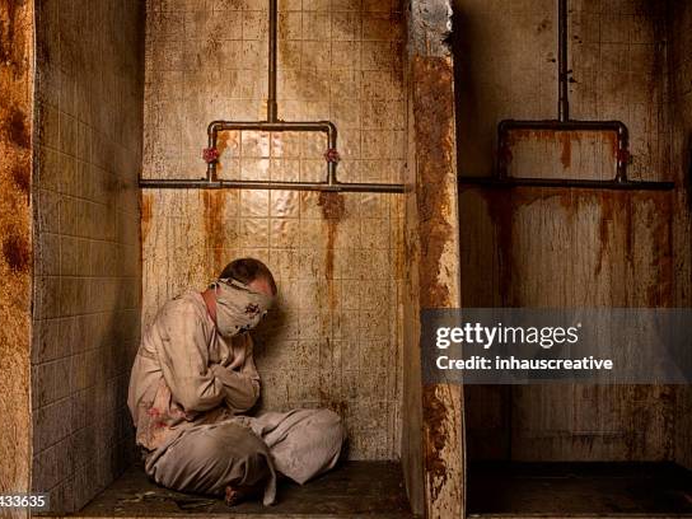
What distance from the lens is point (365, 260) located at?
3441mm

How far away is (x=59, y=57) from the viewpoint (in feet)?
7.96

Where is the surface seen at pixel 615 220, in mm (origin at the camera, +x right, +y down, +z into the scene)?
(1420, -205, 3489)

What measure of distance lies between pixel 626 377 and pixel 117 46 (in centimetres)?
302

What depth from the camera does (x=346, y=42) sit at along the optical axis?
347cm

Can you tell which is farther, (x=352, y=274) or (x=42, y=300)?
(x=352, y=274)

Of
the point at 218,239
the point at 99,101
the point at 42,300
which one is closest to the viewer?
the point at 42,300

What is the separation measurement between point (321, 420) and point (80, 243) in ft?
4.44

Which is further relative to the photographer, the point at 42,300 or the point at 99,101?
the point at 99,101

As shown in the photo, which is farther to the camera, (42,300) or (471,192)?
(471,192)

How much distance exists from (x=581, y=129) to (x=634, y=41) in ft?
1.87

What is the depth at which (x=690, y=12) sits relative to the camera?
3.30 m

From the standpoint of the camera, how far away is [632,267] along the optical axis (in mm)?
3500

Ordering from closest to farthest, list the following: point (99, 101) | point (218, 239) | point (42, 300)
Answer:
point (42, 300), point (99, 101), point (218, 239)

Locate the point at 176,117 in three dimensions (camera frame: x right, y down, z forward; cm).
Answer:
(-88, -73, 344)

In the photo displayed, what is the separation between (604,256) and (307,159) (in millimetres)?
1645

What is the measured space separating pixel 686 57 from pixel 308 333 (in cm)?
238

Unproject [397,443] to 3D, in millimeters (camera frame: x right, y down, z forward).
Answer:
(265, 946, 3410)

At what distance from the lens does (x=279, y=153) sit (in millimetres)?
3450

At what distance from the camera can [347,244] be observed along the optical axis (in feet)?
11.3

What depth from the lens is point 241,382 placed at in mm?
3002

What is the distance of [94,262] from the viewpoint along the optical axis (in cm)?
276

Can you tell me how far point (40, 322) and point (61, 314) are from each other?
6.4 inches
